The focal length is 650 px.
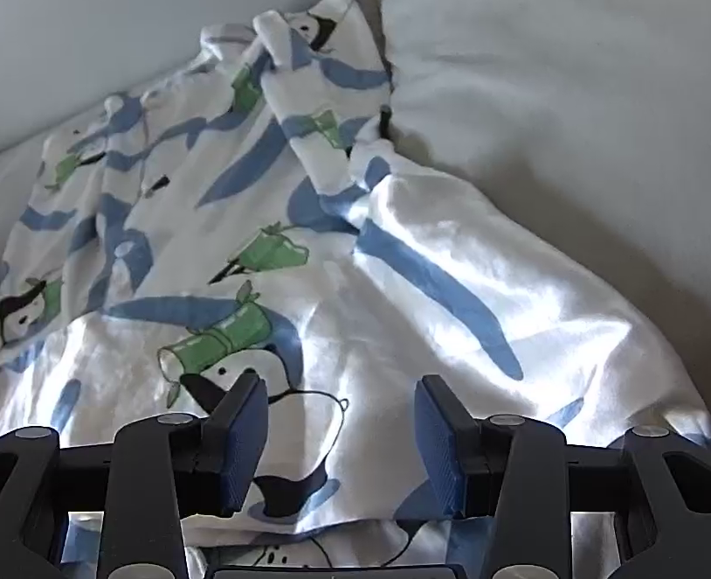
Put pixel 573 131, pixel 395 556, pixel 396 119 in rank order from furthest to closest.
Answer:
pixel 396 119
pixel 573 131
pixel 395 556

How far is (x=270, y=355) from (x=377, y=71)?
278 millimetres

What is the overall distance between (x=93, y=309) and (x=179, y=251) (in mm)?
73

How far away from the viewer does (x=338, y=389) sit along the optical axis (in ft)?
0.951

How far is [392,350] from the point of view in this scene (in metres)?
0.293

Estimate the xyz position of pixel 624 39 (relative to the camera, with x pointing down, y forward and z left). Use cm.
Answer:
(-12.1, 28.6, -13.3)

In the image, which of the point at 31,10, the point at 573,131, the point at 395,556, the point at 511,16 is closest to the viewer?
the point at 395,556

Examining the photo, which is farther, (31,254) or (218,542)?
(31,254)

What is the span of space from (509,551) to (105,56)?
751 mm

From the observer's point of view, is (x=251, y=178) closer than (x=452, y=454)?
No

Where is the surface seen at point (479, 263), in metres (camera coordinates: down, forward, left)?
(-0.010, 0.259, -0.049)

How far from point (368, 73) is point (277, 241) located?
0.190 meters

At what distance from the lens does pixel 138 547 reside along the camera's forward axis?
2.49 inches

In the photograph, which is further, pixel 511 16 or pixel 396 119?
pixel 396 119

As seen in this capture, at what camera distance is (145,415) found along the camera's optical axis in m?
0.317

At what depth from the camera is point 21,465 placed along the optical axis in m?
0.076

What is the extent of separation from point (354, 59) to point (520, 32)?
20.0cm

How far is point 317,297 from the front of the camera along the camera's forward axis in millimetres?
337

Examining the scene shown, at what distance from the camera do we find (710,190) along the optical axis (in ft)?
0.731

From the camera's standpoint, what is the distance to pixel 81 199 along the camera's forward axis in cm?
52.3

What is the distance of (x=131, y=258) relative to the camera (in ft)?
1.395

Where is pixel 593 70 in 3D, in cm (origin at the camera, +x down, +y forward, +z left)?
(-10.5, 29.1, -11.6)

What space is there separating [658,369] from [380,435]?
4.48 inches
